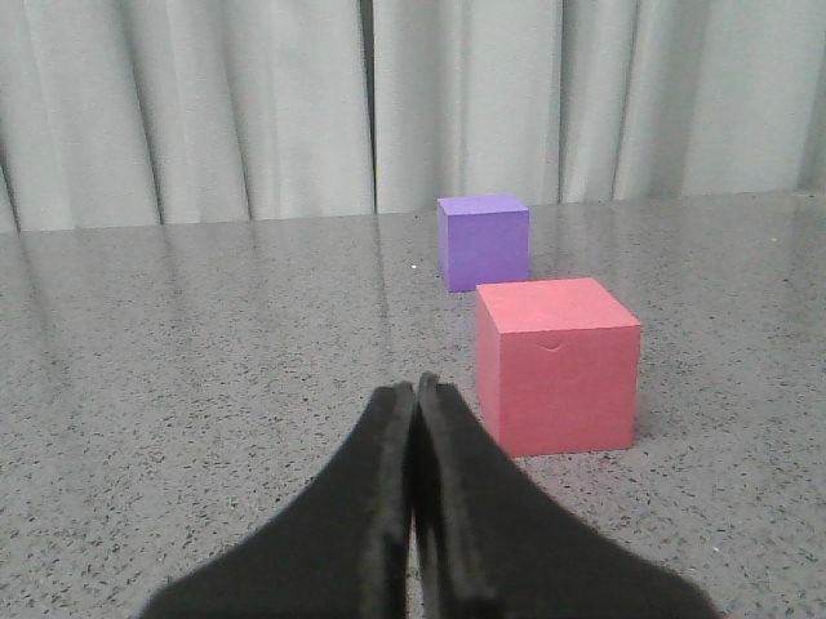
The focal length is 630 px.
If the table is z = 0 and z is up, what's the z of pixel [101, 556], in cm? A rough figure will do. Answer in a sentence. It's 0 cm up.
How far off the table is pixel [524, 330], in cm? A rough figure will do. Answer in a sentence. It's 6 cm up.
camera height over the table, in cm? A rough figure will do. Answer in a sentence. The camera is at 17 cm.
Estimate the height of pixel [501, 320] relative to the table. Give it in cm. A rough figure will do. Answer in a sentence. It's 6 cm up.
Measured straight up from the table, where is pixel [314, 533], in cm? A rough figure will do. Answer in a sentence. Its height is 12 cm.
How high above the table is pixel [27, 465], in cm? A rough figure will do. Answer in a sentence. Its height is 0 cm.
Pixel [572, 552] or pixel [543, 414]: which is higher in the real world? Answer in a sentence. It's pixel [572, 552].
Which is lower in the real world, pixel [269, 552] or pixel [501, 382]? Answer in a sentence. Pixel [501, 382] is lower.
